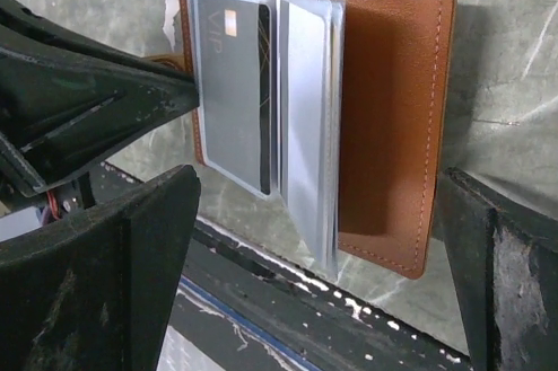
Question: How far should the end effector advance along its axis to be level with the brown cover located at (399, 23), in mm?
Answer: 30

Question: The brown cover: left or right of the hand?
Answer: right

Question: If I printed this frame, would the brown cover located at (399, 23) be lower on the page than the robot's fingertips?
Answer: no

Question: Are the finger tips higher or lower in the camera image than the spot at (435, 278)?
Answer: higher

